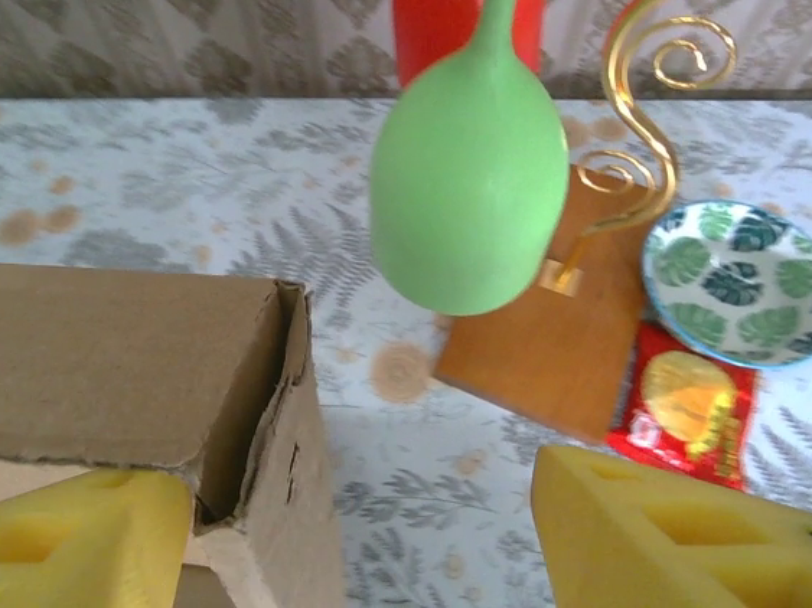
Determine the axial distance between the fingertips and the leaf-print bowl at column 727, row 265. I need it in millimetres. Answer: Still 304 mm.
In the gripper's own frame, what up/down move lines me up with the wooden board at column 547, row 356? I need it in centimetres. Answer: It's 15.5 cm down.
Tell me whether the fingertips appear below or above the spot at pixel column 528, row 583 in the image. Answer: In the image, the fingertips are above the spot at pixel column 528, row 583.
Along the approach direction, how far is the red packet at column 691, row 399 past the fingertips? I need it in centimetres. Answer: I'd say 22.4 cm.
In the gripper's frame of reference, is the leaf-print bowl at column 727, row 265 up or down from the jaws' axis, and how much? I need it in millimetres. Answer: Go 107 mm down.
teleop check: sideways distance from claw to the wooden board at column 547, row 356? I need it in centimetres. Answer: Just about 13.6 cm to the right.
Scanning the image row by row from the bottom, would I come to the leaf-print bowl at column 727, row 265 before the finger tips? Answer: No.
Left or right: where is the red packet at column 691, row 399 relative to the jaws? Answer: Pretty sure it's right.
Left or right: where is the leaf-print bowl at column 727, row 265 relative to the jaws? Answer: Right, no doubt.
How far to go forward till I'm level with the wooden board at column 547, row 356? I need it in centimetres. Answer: Something like 25.8 cm.
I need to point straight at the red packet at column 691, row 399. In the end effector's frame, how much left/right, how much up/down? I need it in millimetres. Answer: Go 223 mm to the right and 167 mm down.
